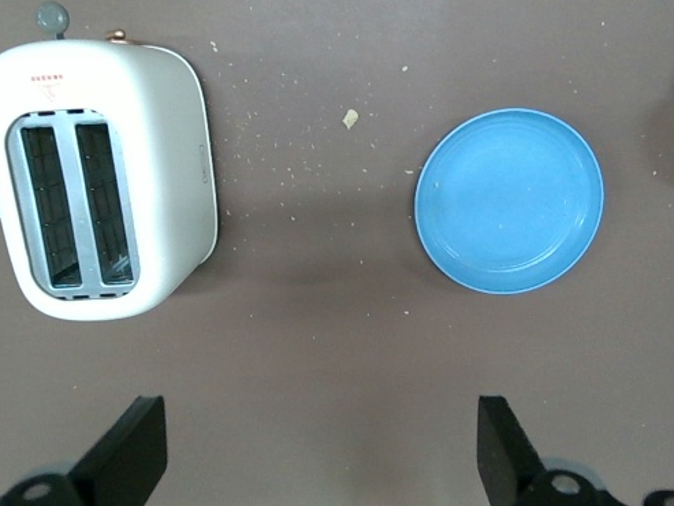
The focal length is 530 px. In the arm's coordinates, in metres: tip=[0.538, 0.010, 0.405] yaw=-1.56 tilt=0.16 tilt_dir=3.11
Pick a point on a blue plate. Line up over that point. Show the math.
Blue plate: at (509, 200)
Where the gripper would land: (349, 170)
Offset right in the image ≈ 0.171 m
Offset up in the image ≈ -0.036 m
Image right, in the arm's axes = (cos(yaw), sin(yaw)) = (cos(-1.56), sin(-1.56)) = (0.011, -1.000)
Image up, in the arm's axes = (-sin(yaw), cos(yaw)) = (1.000, 0.011)
Move = offset right · image right + offset up · image up = 0.171 · (0.011, -1.000) + (-0.036) · (1.000, 0.011) = (-0.034, -0.171) m
New position = tip + move = (0.538, 0.010) + (-0.034, -0.171) = (0.504, -0.161) m
Distance to move = √((-0.034)² + (-0.171)²) = 0.174 m
Lined up to begin with (within 0.02 m)? 0.174 ≥ 0.02, so no
